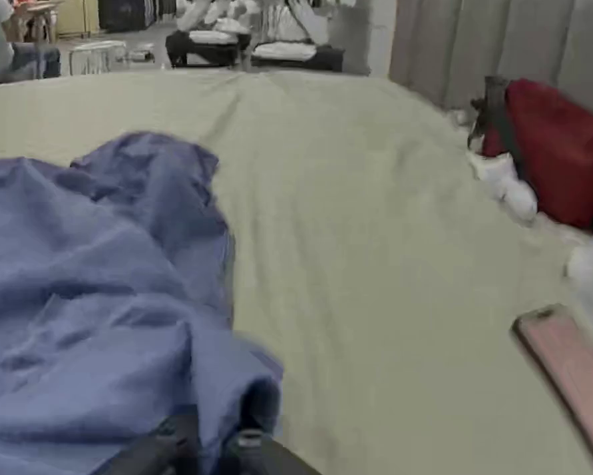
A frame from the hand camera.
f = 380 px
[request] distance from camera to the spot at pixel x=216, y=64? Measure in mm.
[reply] ~3397 millimeters
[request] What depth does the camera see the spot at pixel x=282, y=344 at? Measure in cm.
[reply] ~25.0 centimeters
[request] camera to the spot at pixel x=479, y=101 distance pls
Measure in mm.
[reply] ~623 millimeters
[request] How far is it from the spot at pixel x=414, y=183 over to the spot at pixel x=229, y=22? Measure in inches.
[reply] ~153.8 inches
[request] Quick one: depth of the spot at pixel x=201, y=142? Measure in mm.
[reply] ~518 millimeters
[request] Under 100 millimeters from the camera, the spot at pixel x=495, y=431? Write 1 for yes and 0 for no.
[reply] 0
